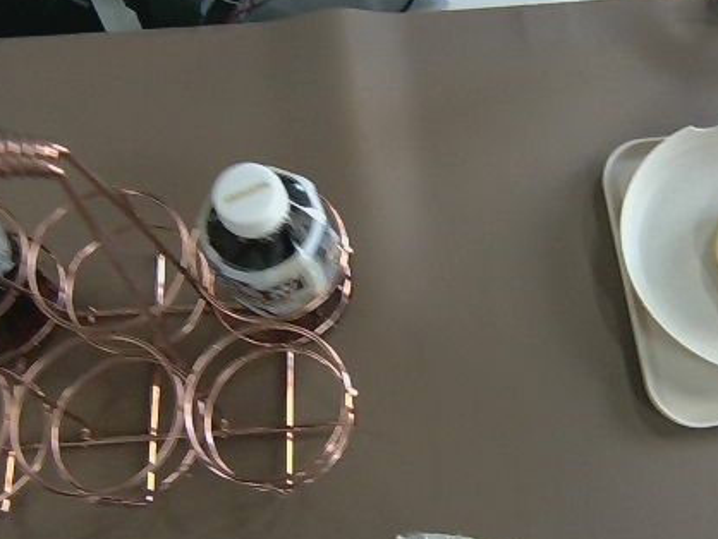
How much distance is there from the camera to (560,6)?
2.226 ft

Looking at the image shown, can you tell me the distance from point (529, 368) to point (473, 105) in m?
0.222

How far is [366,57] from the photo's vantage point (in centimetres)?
66.5

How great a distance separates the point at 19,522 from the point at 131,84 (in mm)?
338

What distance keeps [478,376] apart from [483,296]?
0.203ft

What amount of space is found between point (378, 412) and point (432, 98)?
260mm

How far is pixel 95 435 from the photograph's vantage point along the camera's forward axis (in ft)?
1.849

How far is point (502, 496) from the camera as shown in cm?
54.0

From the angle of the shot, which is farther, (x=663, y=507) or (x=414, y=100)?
(x=414, y=100)

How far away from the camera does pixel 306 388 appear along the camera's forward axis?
22.50 inches

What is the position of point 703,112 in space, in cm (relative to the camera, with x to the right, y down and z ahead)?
(28.5, -13.0, 64.2)

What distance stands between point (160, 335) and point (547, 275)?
28.6 centimetres

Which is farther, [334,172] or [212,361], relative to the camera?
[334,172]

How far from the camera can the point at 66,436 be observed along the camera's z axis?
1.848ft

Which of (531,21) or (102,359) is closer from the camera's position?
(102,359)

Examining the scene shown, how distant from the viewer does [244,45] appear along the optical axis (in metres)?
0.671

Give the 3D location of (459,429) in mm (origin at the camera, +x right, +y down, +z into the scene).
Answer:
(71, 113, 557)

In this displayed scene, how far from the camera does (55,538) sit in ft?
1.773

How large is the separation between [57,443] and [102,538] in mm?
71

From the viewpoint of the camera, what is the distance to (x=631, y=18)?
2.210 feet

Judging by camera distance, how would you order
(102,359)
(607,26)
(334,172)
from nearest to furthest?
(102,359)
(334,172)
(607,26)

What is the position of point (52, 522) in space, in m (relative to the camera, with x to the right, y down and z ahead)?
(-0.201, 0.167, 0.544)

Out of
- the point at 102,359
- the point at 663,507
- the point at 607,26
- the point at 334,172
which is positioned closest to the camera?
the point at 663,507
